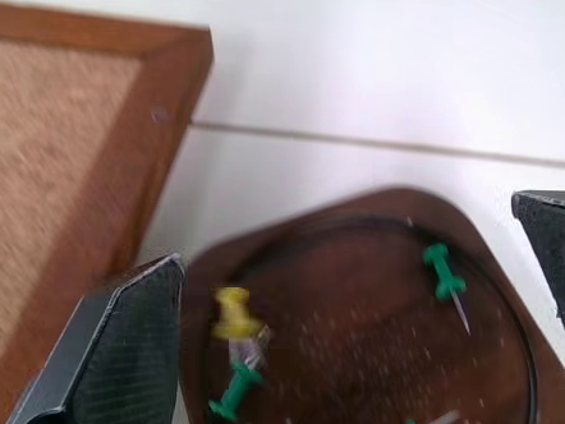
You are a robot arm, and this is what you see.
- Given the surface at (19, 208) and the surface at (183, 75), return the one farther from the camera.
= surface at (183, 75)
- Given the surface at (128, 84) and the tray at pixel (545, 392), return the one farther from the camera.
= surface at (128, 84)
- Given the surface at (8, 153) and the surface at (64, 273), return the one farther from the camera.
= surface at (8, 153)
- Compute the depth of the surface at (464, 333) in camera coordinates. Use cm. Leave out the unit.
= 15.5
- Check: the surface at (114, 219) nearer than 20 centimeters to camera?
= Yes.
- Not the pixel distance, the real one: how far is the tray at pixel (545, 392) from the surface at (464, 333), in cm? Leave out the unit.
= 2.8
